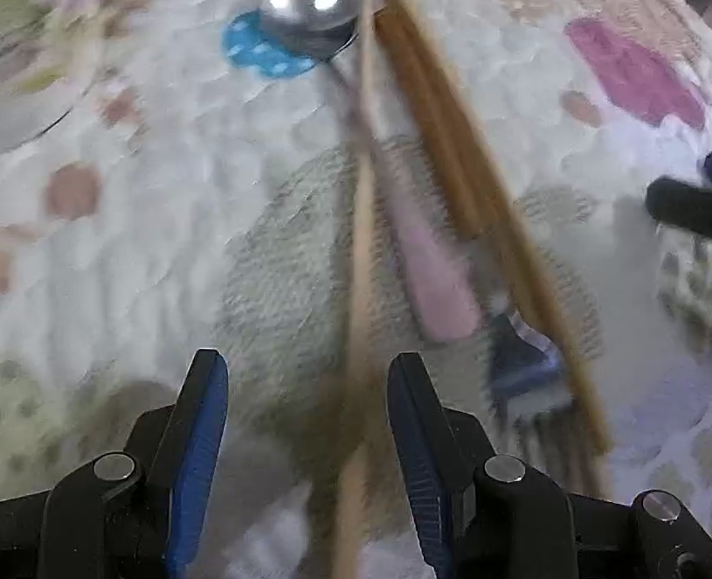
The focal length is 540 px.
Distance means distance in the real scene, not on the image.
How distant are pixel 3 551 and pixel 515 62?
244 mm

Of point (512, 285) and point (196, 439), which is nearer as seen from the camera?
point (196, 439)

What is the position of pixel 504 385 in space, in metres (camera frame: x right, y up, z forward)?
(0.043, -0.028, 0.151)

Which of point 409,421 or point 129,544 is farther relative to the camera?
point 409,421

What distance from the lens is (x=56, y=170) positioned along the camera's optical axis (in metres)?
0.153

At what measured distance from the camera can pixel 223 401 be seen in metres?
0.112

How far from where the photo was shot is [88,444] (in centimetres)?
12.3

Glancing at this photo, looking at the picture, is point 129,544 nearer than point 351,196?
Yes

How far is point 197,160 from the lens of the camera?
0.164 metres

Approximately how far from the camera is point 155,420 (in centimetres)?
9.4

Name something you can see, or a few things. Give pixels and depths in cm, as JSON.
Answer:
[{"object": "steel spoon", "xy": [308, 7], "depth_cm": 18.7}, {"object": "blue-handled fork", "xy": [527, 370], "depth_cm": 14.9}, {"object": "single chopstick", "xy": [356, 300], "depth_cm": 15.5}]

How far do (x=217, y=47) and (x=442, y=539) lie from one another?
0.184 meters

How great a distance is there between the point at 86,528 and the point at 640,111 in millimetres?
265

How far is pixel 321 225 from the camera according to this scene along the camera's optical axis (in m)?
0.163

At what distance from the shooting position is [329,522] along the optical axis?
0.422ft

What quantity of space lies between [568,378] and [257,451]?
0.293ft

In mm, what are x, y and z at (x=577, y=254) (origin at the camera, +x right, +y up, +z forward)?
(78, 11, 179)

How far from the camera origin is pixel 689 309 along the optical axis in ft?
0.591
